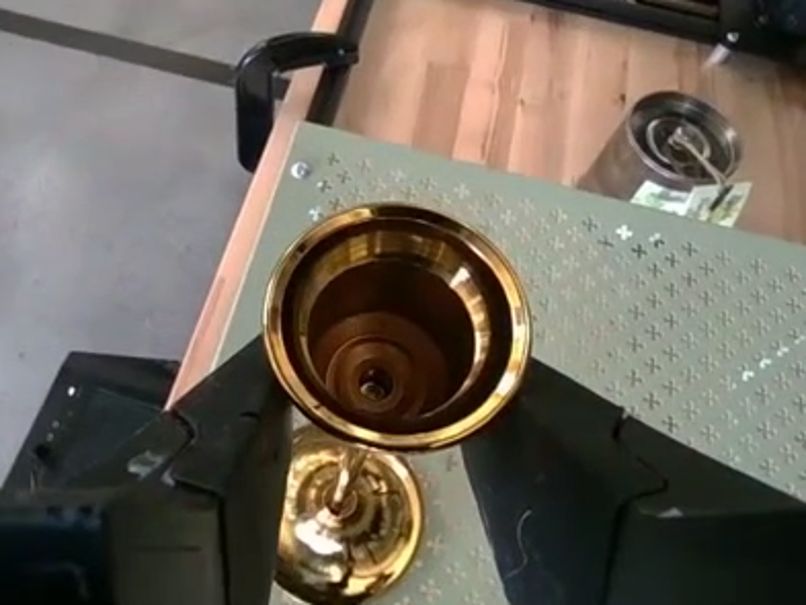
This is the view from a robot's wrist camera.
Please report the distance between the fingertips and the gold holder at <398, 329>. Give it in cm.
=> Something like 0.9 cm.
